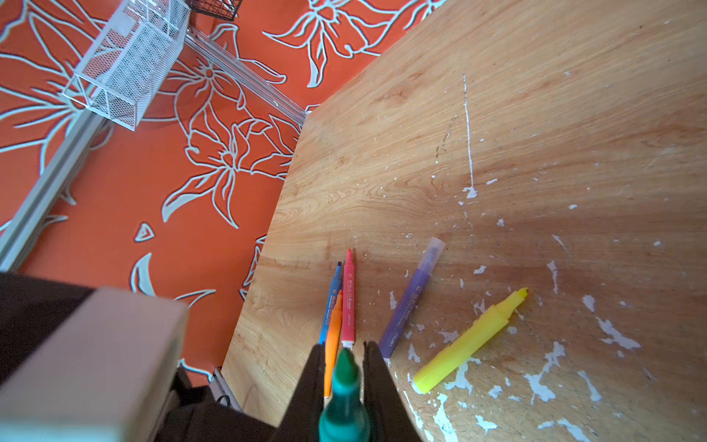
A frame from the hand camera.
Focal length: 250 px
Which direction would be a mistaken instruction for sliding from the blue pen at (x=332, y=299) over to the yellow pen at (x=470, y=336) in this image, right or left? Format: JSON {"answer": "left"}
Someone meant to say 'the right one' of the blue pen at (x=332, y=299) and the yellow pen at (x=470, y=336), as the camera sees them, but said 'the left one' by mistake. Which did they intend, the yellow pen at (x=470, y=336) or the blue pen at (x=332, y=299)? Format: JSON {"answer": "the yellow pen"}
Would the yellow pen at (x=470, y=336) need a longer hook than the blue pen at (x=332, y=299) to pull it in to the camera? Format: JSON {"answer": "no"}
